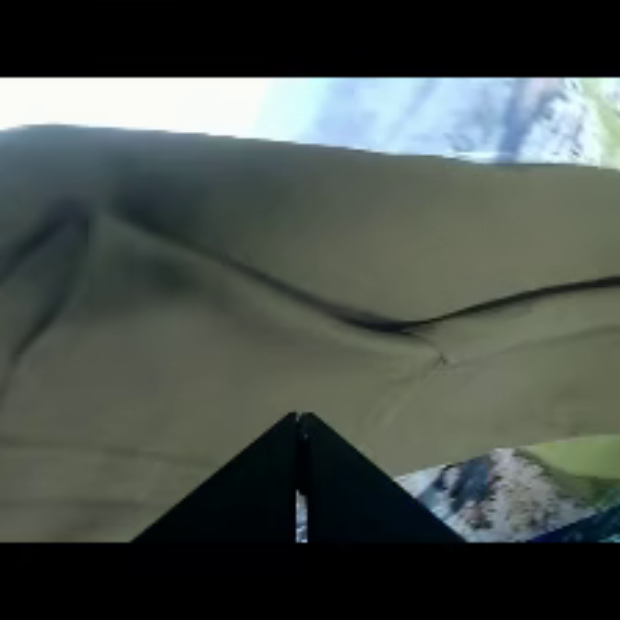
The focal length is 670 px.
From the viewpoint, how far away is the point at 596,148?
1.278 ft

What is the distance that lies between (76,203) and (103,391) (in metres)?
0.088

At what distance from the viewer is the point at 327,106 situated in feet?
0.971

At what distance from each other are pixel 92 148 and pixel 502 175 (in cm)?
22.0

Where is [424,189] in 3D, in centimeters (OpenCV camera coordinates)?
(6.9, -6.7, 34.1)

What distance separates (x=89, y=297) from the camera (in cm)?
27.9

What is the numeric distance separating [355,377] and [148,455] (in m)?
0.120

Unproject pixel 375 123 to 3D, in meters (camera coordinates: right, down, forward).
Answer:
(0.040, -0.092, 0.311)

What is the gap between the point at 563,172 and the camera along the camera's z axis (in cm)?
38.3

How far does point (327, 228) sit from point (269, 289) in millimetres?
41

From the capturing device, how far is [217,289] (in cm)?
30.7

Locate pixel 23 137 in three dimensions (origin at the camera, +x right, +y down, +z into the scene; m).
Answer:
(-0.097, -0.067, 0.243)

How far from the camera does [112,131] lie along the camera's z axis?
0.841 feet

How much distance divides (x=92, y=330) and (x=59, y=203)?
5.7 centimetres

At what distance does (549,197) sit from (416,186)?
0.099 m

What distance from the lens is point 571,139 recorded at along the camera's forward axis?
377 millimetres

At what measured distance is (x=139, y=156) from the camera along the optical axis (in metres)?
0.265

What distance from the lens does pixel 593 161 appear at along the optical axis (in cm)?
39.3
